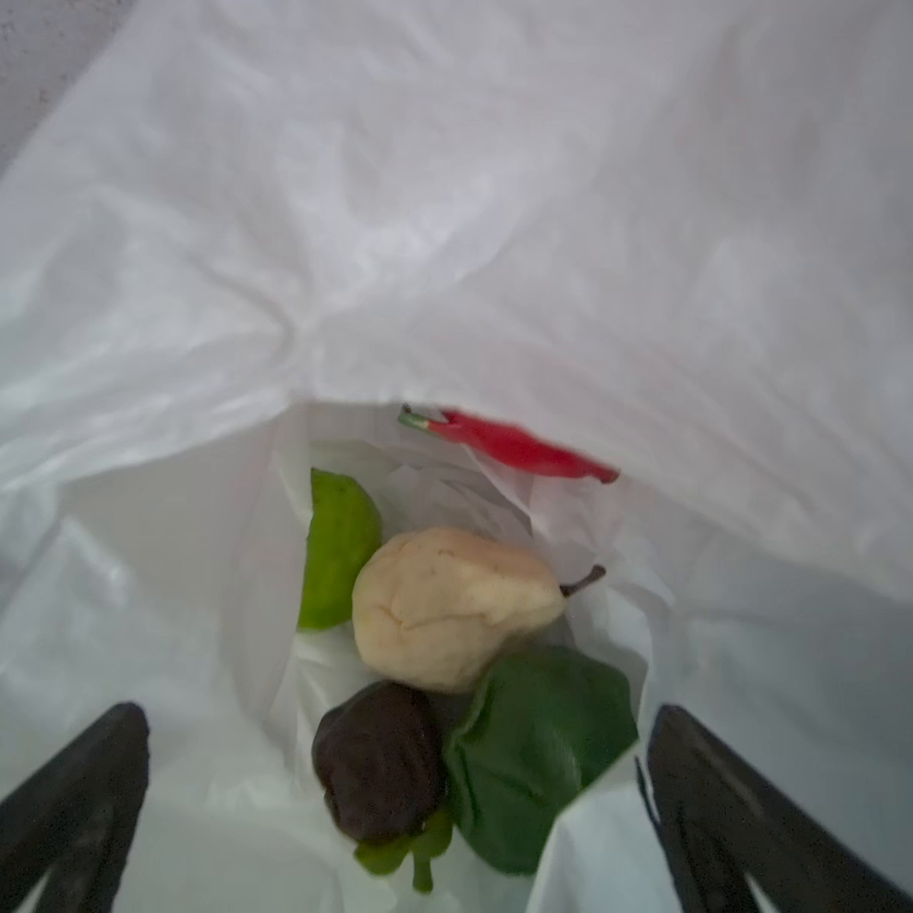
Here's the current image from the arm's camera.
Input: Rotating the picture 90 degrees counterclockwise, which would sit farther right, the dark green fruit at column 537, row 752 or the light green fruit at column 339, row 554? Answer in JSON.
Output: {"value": "the dark green fruit"}
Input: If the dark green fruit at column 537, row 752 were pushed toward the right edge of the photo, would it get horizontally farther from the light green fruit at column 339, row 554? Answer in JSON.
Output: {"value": "yes"}
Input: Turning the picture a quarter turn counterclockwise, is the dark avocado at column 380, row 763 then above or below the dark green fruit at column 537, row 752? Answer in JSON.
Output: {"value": "below"}
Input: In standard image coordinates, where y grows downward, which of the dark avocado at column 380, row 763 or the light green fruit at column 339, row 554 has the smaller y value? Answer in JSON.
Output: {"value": "the light green fruit"}
